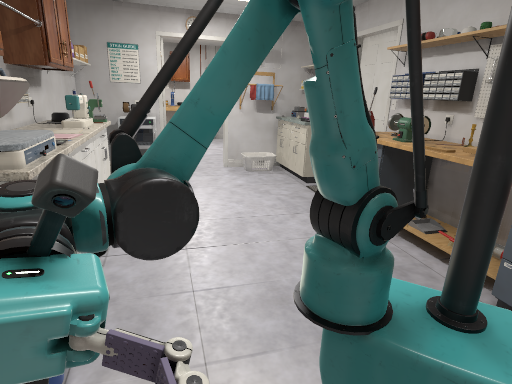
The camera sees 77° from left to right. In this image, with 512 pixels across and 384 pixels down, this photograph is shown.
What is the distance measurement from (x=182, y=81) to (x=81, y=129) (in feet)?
20.314

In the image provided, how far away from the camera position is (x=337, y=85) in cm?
39.1

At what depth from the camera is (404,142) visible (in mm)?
2802

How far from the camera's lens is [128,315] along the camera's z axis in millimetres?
1848

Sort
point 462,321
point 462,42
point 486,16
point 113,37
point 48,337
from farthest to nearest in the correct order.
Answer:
point 113,37
point 462,42
point 486,16
point 462,321
point 48,337

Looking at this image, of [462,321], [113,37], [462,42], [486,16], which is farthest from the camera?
[113,37]

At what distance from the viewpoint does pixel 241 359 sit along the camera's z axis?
1.574 meters

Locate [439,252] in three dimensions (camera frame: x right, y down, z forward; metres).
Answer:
(1.596, 0.526, 2.781)

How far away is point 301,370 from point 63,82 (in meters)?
4.352

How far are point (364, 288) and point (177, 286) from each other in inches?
73.32

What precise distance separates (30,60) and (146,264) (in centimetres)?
189.9

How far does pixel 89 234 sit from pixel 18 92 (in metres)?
1.851

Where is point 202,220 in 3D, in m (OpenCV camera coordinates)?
(-0.546, 0.291, 3.264)

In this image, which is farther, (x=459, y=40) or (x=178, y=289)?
(x=459, y=40)

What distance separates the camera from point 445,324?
0.514 meters

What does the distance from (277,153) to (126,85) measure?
105.83 inches

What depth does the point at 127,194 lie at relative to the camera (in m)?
0.276

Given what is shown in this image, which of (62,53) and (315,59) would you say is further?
(62,53)

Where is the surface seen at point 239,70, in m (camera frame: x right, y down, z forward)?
(-0.018, -0.136, 0.357)

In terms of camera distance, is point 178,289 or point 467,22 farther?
point 467,22

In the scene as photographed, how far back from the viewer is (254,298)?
2.049 meters

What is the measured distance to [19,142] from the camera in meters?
1.400

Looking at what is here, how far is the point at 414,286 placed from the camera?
621 millimetres
